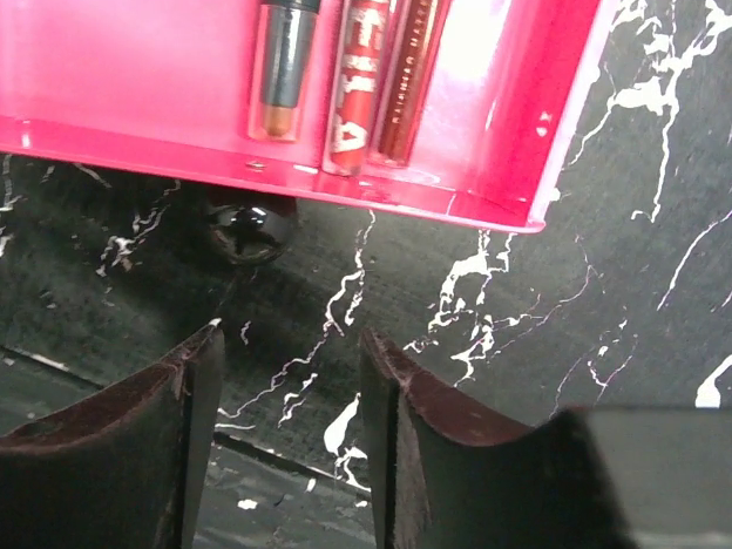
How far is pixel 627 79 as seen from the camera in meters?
0.188

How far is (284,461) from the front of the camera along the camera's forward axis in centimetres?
21.1

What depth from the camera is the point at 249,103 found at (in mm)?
161

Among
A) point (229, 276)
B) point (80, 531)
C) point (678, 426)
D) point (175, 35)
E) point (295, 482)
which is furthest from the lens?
point (295, 482)

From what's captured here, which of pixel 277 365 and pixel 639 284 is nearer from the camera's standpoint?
pixel 277 365

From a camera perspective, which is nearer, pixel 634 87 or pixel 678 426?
pixel 678 426

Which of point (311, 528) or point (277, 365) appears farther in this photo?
point (311, 528)

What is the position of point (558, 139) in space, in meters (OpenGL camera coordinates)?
(0.054, 0.038, -0.149)

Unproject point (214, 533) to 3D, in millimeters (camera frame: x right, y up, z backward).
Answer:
(-66, -113, -215)

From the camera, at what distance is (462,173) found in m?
0.181

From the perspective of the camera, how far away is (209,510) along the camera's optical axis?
21.1 cm

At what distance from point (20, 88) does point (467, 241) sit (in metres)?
0.158

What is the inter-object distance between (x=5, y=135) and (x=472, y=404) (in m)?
0.131

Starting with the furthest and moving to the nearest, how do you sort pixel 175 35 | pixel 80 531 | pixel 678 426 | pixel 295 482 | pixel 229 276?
1. pixel 295 482
2. pixel 229 276
3. pixel 175 35
4. pixel 80 531
5. pixel 678 426

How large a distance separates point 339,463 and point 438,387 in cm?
13.5

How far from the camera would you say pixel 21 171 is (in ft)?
0.513

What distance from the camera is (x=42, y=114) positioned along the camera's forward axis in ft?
0.491

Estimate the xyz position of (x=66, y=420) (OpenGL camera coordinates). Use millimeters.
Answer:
(-47, -23, -75)

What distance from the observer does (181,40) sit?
152mm

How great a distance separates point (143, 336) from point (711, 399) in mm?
248

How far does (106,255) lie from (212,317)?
4.4 cm

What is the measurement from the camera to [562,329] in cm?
21.6

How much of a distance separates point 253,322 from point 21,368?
8.9cm
